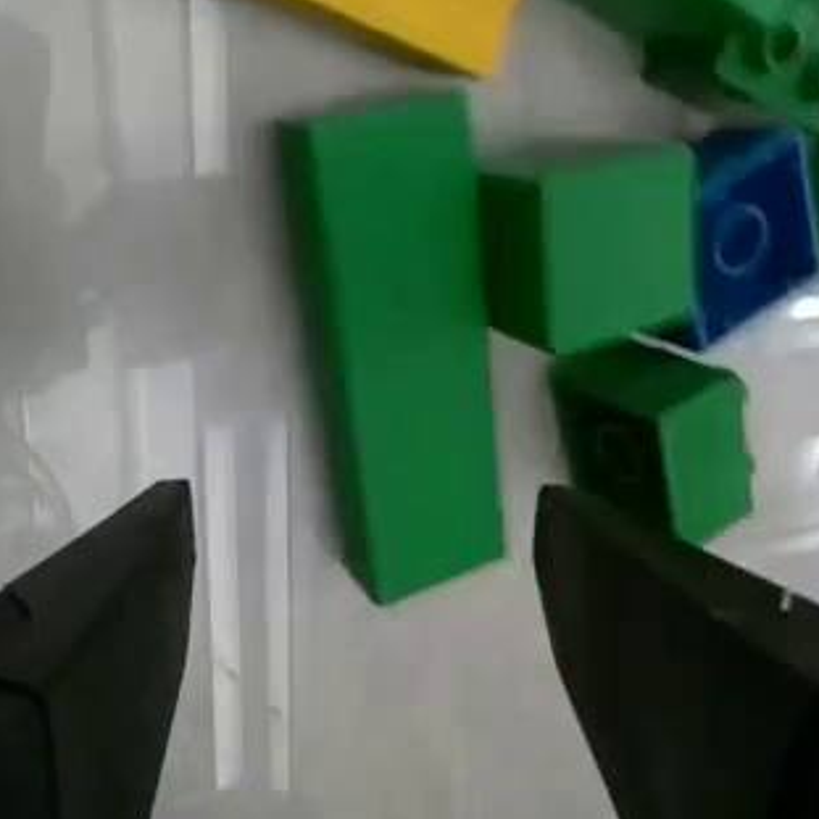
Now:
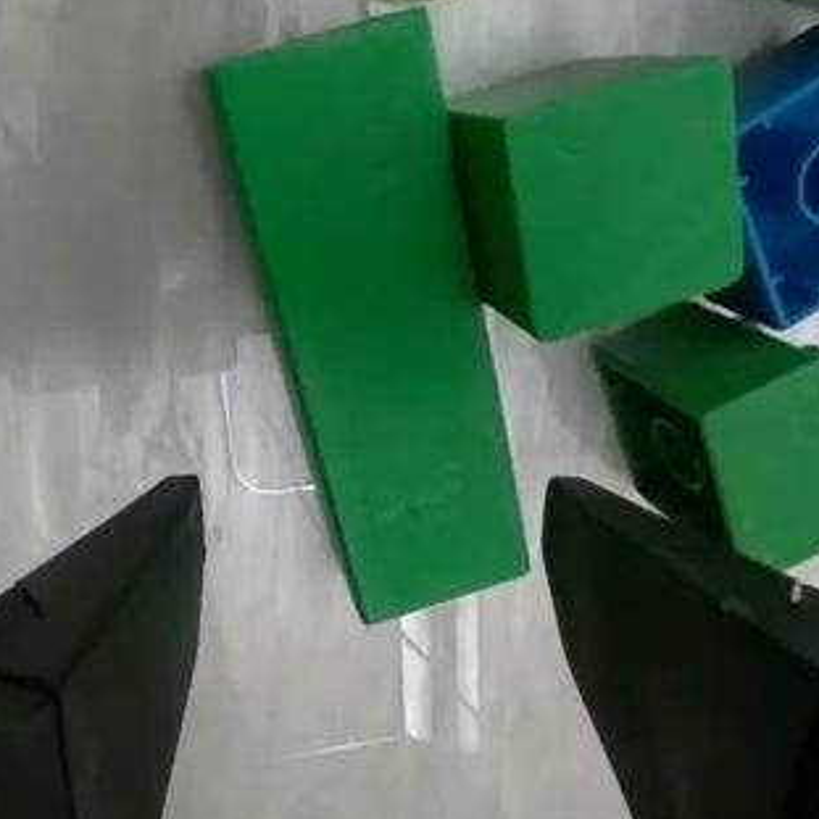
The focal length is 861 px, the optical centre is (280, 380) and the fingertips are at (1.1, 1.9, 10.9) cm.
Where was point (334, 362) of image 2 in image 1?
[376, 370]
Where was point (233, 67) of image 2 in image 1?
[315, 119]
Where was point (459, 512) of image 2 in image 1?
[456, 503]
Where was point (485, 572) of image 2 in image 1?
[470, 556]
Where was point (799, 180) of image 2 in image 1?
[716, 240]
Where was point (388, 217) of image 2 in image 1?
[428, 252]
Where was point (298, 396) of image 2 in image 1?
[335, 398]
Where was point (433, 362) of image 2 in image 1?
[450, 373]
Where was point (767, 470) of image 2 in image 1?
[698, 461]
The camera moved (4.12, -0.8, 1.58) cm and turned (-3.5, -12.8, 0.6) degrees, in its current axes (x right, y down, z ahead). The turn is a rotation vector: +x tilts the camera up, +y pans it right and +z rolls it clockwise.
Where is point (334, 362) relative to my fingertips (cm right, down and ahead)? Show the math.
Match in image 1: (376, 370)
Lens distortion: small
With the camera's turn undone = (376, 370) rotated by (3.5, 12.8, -0.6) degrees = (579, 313)
Parallax in x = 579 - 334 = 245 px
Pixels from centre = 579 - 280 = 299 px
Depth = (focal length * move right - pixels from centre * move ahead) / parallax = (861 * 4.12 - 299 * 1.58) / 245 = (3547.32 - 472.42) / 245 = 3074.9 / 245 = 12.6 cm
Right of the camera = (x - centre x) * depth / focal length = (334 - 280) * 12.6 / 861 = 0.8 cm
Down from the camera = (y - centre y) * depth / focal length = (362 - 380) * 12.6 / 861 = -0.3 cm
Offset = (right, down, depth) - fingertips = (0.8, -0.3, 12.6) - (1.1, 1.9, 10.9) = (-0.3, -2.2, 1.7) cm
If I closed now, would that point be between the fingertips? no
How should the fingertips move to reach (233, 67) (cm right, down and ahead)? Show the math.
Match in image 1: (315, 119)
Lens distortion: small
With the camera's turn undone = (315, 119) rotated by (3.5, 12.8, -0.6) degrees = (512, 48)
Parallax in x = 512 - 233 = 279 px
Pixels from centre = 512 - 280 = 232 px
Depth = (focal length * move right - pixels from centre * move ahead) / parallax = (861 * 4.12 - 232 * 1.58) / 279 = (3547.32 - 366.56) / 279 = 3180.76 / 279 = 11.4 cm
Right of the camera = (x - centre x) * depth / focal length = (233 - 280) * 11.4 / 861 = -0.6 cm
Down from the camera = (y - centre y) * depth / focal length = (67 - 380) * 11.4 / 861 = -4.1 cm
Offset = (right, down, depth) - fingertips = (-0.6, -4.1, 11.4) - (1.1, 1.9, 10.9) = (-1.7, -6.0, 0.5) cm
If I closed now, would that point be between the fingertips? no
